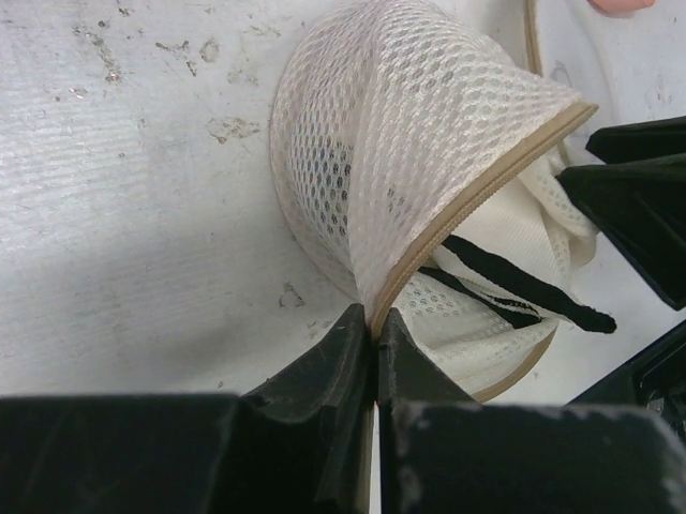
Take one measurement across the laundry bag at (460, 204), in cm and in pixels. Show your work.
True span ≈ 16.4 cm
Edge pixels: (277, 92), (572, 273)
Apparent span = sqrt((572 - 277)^2 + (273 - 92)^2) = 346 px
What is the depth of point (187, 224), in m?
0.191
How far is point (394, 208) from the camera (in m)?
0.128
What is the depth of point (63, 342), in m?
0.169
